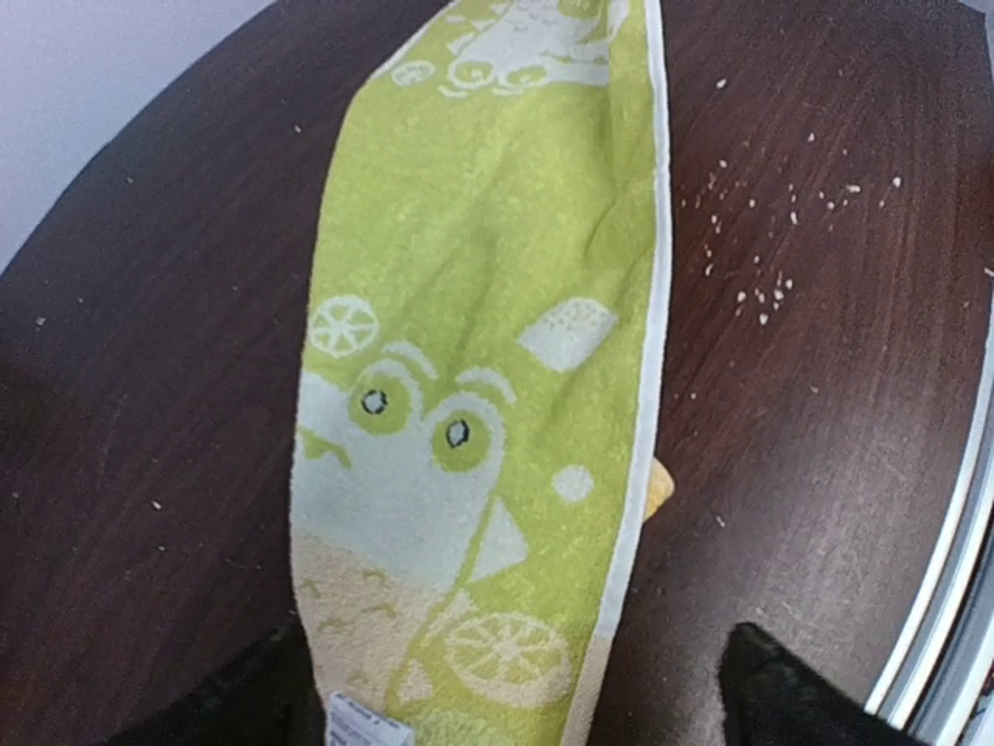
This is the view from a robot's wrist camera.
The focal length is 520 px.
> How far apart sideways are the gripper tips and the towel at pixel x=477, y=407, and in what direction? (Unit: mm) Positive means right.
-14
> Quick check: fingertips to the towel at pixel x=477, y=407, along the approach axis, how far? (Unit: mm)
106
